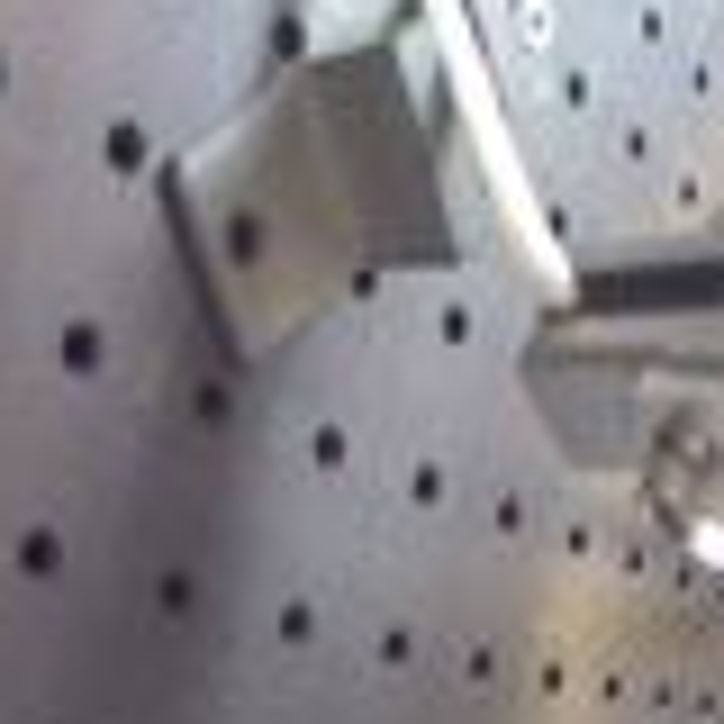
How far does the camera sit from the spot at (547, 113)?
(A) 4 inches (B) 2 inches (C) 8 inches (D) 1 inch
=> (C) 8 inches
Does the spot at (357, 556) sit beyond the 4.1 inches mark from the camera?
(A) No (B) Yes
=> (B) Yes
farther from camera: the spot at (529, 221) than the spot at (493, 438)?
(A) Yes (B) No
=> (B) No
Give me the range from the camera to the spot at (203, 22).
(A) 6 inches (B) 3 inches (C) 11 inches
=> (A) 6 inches
